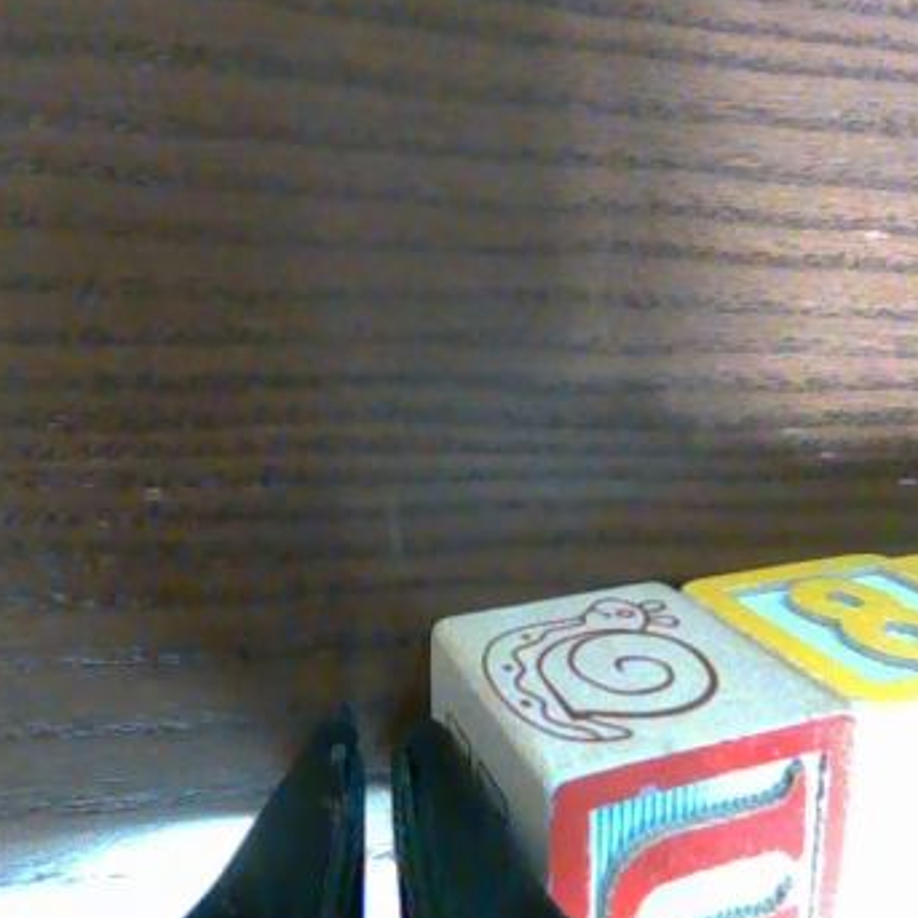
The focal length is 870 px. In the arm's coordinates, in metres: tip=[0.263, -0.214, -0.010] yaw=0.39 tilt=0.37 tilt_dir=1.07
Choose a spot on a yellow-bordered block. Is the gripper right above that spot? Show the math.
Yellow-bordered block: pixel (897, 638)
Spot straight below the gripper: (366, 758)
Gap right in the image ≈ 0.050 m
Gap up in the image ≈ 0.017 m
Image right, in the arm's axes = (cos(yaw), sin(yaw)) = (cos(0.39), sin(0.39)) = (0.925, 0.380)
Image up, in the arm's axes = (-sin(yaw), cos(yaw)) = (-0.380, 0.925)
Move = gap right × image right + gap up × image up = 0.050 × (0.925, 0.380) + 0.017 × (-0.380, 0.925) = (0.040, 0.035) m
Target = tip + move = (0.263, -0.214) + (0.040, 0.035) = (0.303, -0.179) m
Distance to move = √(0.040² + 0.035²) = 0.053 m
Lined up (within 0.02 m)? 0.053 ≥ 0.02, so no
